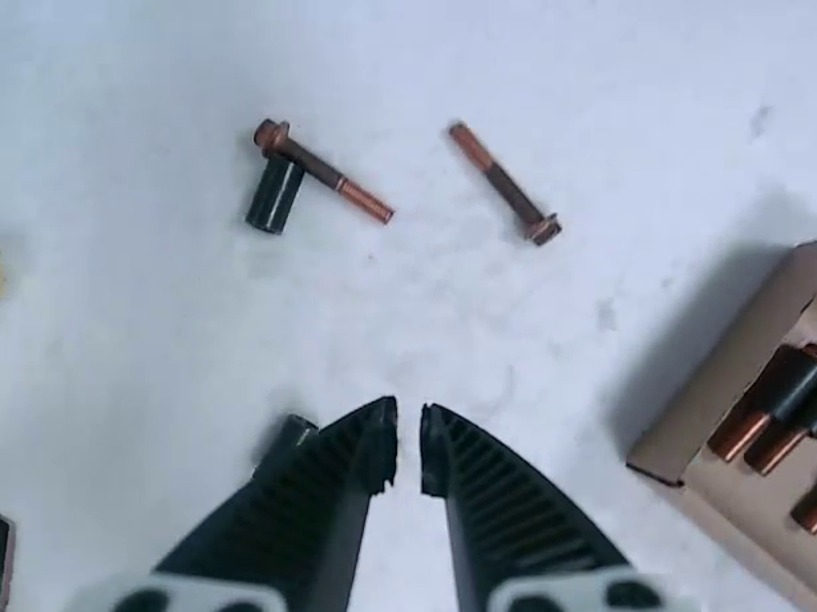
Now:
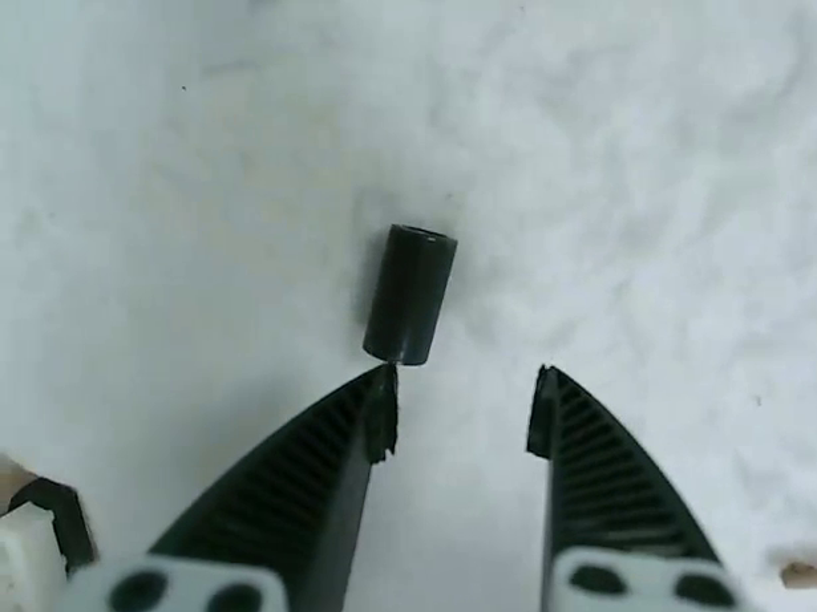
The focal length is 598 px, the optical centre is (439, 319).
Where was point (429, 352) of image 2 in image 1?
hidden
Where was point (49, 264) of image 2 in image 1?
[71, 364]
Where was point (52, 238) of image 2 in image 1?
[79, 349]
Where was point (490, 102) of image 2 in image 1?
[367, 360]
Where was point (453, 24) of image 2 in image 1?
[360, 316]
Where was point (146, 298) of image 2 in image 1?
[129, 403]
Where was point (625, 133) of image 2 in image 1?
[428, 397]
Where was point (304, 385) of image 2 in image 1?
[211, 483]
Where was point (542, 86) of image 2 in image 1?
[395, 361]
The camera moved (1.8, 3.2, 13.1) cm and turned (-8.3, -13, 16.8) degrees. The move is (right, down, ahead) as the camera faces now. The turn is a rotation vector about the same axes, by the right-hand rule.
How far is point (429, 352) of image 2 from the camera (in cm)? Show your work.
Same point in image 1: hidden, so can't triangulate
Depth: about 16.0 cm
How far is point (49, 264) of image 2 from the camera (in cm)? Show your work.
Same point in image 1: (71, 364)
Lens distortion: small
Corrected for the turn = (71, 364) rotated by (8.3, 13, -16.8) degrees = (252, 353)
Disparity in x = 252 - 49 = 203 px
Pixels from centre = 252 - 439 = -187 px
Depth = (focal length * move right - pixels from centre * move ahead) / disparity = (598 * 1.8 - (-187) * 13.1) / 203 = (1076.4 - (-2449.7)) / 203 = 3526.1 / 203 = 17.4 cm
